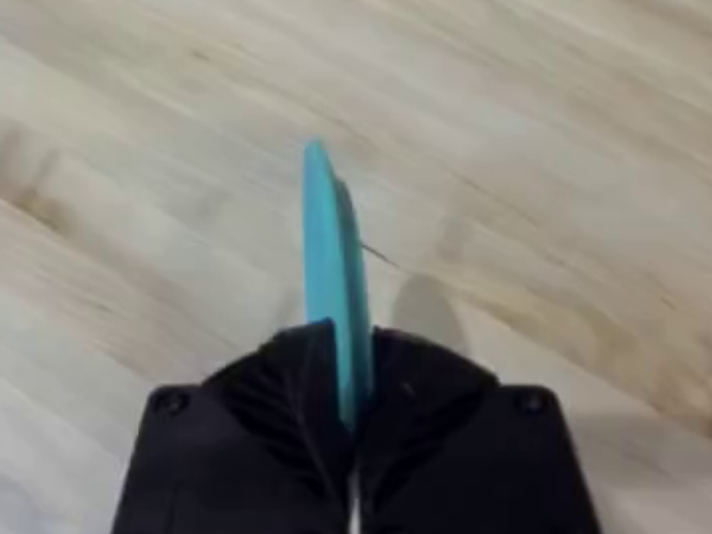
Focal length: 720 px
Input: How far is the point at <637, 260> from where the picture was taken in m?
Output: 0.416
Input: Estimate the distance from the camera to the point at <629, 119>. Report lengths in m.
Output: 0.434
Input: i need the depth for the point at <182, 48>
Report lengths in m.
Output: 0.477
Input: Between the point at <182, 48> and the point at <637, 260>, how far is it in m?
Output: 0.314
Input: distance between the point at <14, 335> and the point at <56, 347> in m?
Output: 0.029
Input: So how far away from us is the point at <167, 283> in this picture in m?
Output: 0.441
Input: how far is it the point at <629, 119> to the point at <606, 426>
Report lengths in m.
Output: 0.181
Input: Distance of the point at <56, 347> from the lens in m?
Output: 0.439
